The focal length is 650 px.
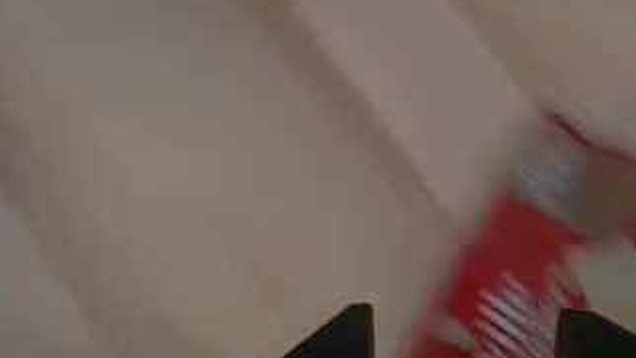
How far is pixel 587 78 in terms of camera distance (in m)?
0.213

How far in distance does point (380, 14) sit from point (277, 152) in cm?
6.3

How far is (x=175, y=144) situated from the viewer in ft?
0.850

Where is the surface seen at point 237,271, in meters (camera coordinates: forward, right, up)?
(0.248, -0.029, -0.035)

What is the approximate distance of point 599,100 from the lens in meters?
0.212

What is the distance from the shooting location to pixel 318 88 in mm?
243

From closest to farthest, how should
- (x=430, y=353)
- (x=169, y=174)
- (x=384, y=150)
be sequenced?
(x=430, y=353)
(x=384, y=150)
(x=169, y=174)

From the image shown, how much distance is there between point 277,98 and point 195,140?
0.036 meters

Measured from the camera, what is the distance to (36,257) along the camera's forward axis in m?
0.274

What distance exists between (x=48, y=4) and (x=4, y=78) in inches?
1.37

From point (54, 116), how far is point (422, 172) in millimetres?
150

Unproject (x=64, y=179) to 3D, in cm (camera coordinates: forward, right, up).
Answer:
(27.3, -9.9, -0.1)

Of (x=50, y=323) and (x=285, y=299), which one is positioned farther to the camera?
(x=50, y=323)

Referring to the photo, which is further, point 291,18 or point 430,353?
point 291,18

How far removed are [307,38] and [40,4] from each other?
0.113m

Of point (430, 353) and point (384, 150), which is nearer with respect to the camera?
point (430, 353)

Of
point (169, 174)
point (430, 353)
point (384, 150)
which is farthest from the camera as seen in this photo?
point (169, 174)

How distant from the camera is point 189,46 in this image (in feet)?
0.853

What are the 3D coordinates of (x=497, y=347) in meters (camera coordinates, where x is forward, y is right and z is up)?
(0.198, 0.058, -0.054)

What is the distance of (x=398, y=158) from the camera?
9.14 inches

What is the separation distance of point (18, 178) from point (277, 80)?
11.5 cm

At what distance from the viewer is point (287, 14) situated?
24.8 centimetres

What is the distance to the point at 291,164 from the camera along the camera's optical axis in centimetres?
24.4
